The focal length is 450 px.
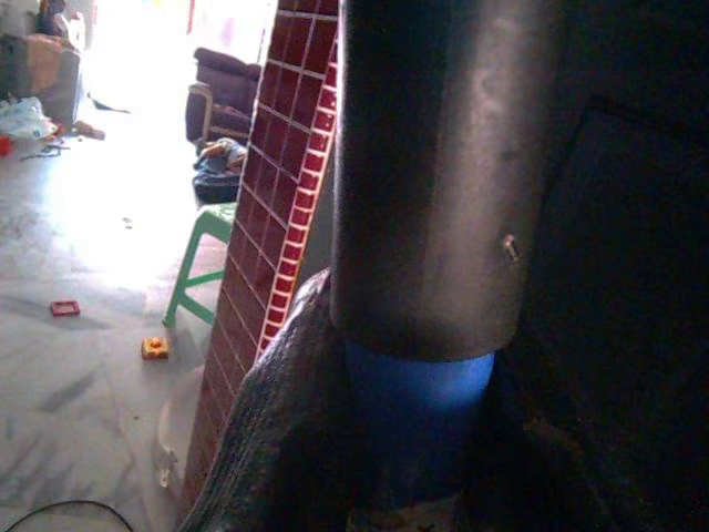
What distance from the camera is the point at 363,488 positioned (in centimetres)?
6.8

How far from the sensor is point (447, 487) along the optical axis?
6.7cm

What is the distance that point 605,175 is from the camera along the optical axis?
0.48m

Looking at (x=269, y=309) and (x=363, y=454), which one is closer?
(x=363, y=454)

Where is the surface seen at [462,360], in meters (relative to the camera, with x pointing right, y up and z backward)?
(0.014, -0.013, -0.058)

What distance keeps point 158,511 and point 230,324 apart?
0.57 metres

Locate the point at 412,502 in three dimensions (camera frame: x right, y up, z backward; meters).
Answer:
(0.008, -0.036, -0.067)

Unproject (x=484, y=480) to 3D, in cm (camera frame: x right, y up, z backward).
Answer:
(1.8, -3.2, -6.5)

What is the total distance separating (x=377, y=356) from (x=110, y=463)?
3.717 ft

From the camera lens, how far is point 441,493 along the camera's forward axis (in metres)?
0.07

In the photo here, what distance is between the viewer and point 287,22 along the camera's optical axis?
461 mm

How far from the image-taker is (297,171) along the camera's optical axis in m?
0.43

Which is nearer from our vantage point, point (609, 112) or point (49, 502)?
point (609, 112)

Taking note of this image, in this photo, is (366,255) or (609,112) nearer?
(366,255)

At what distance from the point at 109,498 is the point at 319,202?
2.799ft

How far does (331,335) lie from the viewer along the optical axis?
2.54 inches

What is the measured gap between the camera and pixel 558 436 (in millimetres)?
55

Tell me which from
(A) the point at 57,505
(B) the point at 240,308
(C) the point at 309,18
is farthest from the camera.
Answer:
(A) the point at 57,505

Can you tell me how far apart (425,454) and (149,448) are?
3.761 feet

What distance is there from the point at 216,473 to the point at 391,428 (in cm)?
2.3

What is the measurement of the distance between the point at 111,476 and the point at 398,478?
110.3cm

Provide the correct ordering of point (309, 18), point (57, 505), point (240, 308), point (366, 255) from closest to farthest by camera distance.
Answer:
point (366, 255), point (309, 18), point (240, 308), point (57, 505)

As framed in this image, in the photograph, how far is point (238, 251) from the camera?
55.9 cm
